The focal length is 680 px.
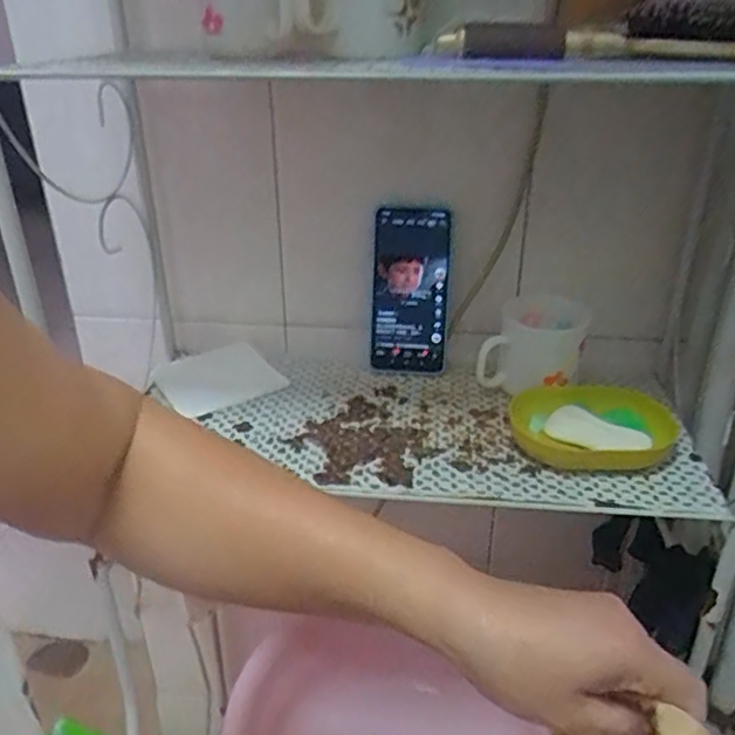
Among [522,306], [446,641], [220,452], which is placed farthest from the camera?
[522,306]

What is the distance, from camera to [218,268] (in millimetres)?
753

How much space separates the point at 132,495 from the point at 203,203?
45.0 cm

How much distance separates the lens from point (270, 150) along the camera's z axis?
676mm

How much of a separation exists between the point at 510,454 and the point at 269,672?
0.47 m

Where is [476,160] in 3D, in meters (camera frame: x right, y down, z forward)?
(0.105, -0.199, 0.653)

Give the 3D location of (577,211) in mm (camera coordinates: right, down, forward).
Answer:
(202, -151, 655)

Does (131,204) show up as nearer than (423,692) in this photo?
Yes

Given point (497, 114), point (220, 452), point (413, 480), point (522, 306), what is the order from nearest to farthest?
point (220, 452), point (413, 480), point (497, 114), point (522, 306)

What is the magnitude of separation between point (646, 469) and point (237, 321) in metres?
0.45

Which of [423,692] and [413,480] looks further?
[423,692]

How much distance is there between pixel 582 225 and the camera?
0.67 meters

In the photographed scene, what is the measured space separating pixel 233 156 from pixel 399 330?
24.5 centimetres

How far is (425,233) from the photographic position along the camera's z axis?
2.228 feet

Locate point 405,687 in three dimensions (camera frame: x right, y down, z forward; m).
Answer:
(0.047, 0.397, 0.843)

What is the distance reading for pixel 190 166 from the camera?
0.71 metres

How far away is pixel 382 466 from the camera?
0.57 metres

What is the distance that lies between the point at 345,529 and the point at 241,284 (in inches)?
18.43

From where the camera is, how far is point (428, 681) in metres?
0.84

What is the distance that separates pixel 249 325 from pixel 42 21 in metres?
0.35

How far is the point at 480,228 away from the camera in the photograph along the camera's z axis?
685 millimetres

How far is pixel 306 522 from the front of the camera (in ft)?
1.12
